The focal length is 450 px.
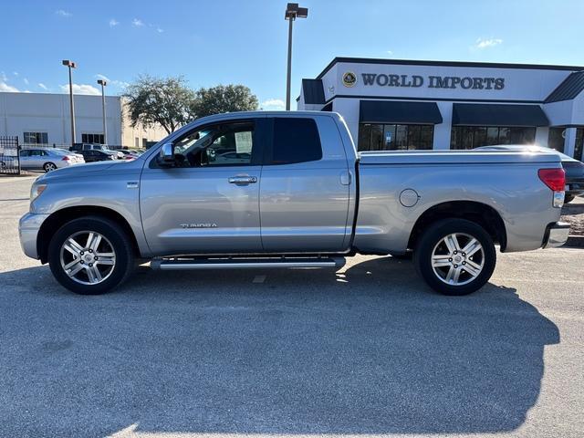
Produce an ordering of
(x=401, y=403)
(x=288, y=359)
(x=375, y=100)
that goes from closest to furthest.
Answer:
(x=401, y=403) → (x=288, y=359) → (x=375, y=100)

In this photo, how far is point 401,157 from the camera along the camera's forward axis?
488 cm

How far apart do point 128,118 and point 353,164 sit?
63837 mm

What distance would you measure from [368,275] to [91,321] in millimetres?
3397

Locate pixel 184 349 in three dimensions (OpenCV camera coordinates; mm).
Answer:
(-891, 1081, 3717)

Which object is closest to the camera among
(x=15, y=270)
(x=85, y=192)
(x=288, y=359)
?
(x=288, y=359)

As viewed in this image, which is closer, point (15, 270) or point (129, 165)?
point (129, 165)

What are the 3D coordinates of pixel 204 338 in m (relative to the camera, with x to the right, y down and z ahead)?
(-0.76, 1.05, 3.91)

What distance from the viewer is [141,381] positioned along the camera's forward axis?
3.19 meters

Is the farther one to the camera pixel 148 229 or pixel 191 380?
pixel 148 229

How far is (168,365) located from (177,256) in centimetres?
179

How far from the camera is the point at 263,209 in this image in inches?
190

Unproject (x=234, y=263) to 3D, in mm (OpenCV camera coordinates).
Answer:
(-620, 481, 4859)

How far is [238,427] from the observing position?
8.78 ft

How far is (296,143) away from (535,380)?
10.4ft

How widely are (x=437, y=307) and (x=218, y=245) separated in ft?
8.04

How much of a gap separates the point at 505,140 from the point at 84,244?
2623cm

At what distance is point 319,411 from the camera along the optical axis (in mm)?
2850

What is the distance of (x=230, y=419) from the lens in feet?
9.04

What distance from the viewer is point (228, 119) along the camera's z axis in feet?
16.5

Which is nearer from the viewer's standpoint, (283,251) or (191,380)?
(191,380)

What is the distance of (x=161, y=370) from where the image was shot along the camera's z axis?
3.35m

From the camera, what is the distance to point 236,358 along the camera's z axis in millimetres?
3553
